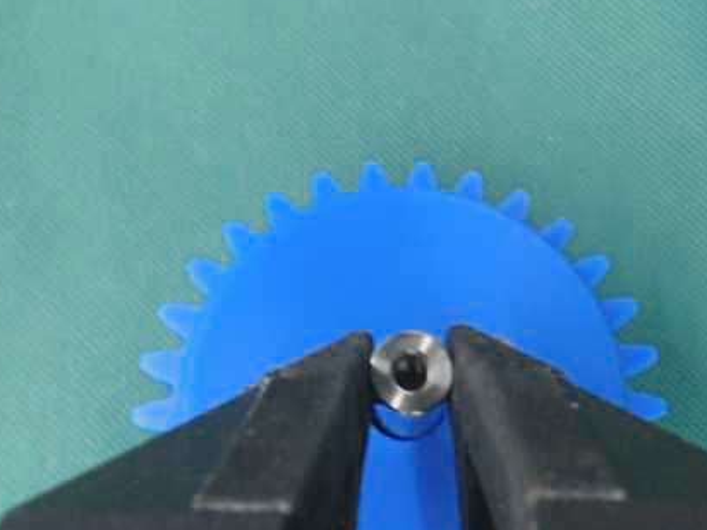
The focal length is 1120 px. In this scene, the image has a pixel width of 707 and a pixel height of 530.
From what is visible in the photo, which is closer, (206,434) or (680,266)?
(206,434)

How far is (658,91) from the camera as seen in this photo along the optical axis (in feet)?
0.716

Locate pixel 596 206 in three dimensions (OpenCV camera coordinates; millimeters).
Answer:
(46, -11, 213)

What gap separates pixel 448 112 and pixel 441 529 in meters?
0.085

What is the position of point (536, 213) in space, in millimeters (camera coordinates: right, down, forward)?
(35, -10, 212)

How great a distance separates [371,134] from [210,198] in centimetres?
3.3

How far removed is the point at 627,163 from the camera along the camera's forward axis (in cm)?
21.5

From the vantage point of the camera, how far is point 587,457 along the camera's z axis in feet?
0.314

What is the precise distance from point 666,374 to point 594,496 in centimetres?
12.3

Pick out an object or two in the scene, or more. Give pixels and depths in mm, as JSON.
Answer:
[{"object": "shaft", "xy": [410, 369], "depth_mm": 160}]

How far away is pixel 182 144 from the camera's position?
21.8 centimetres

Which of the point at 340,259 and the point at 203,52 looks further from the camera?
the point at 203,52

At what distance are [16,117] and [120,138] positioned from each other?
0.021m

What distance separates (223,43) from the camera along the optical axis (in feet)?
0.731

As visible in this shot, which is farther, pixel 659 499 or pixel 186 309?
pixel 186 309

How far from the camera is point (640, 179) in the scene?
0.701 ft

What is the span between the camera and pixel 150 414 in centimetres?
19.1

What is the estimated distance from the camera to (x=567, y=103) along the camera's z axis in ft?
0.715
